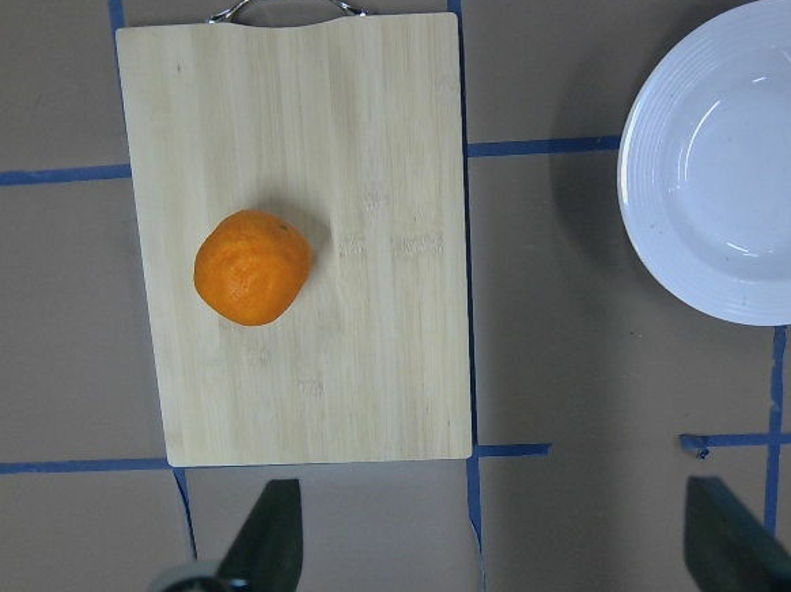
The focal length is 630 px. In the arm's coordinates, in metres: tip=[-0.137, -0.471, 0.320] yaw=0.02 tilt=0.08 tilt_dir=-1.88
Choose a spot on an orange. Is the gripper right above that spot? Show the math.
Orange: at (253, 268)
Spot straight below the gripper: (465, 271)
Error right in the picture ~ -0.139 m
Error up in the picture ~ 0.015 m
Picture right, in the arm's axes = (cos(yaw), sin(yaw)) = (cos(0.02), sin(0.02)) = (1.000, 0.020)
Picture up, in the arm's axes = (-sin(yaw), cos(yaw)) = (-0.020, 1.000)
Move = error right * picture right + error up * picture up = -0.139 * (1.000, 0.020) + 0.015 * (-0.020, 1.000) = (-0.139, 0.012) m
Target = tip + move = (-0.137, -0.471) + (-0.139, 0.012) = (-0.276, -0.459) m
Distance to move = sqrt((-0.139)**2 + 0.012**2) = 0.140 m
Lined up (within 0.02 m)? 0.140 >= 0.02, so no
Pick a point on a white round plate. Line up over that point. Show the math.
White round plate: at (753, 158)
Spot straight below the gripper: (465, 271)
Error right in the picture ~ 0.210 m
Error up in the picture ~ 0.082 m
Picture right, in the arm's axes = (cos(yaw), sin(yaw)) = (cos(0.02), sin(0.02)) = (1.000, 0.020)
Picture up, in the arm's axes = (-sin(yaw), cos(yaw)) = (-0.020, 1.000)
Move = error right * picture right + error up * picture up = 0.210 * (1.000, 0.020) + 0.082 * (-0.020, 1.000) = (0.208, 0.086) m
Target = tip + move = (-0.137, -0.471) + (0.208, 0.086) = (0.071, -0.385) m
Distance to move = sqrt(0.208**2 + 0.086**2) = 0.225 m
Already lined up (within 0.02 m)? 0.225 >= 0.02, so no
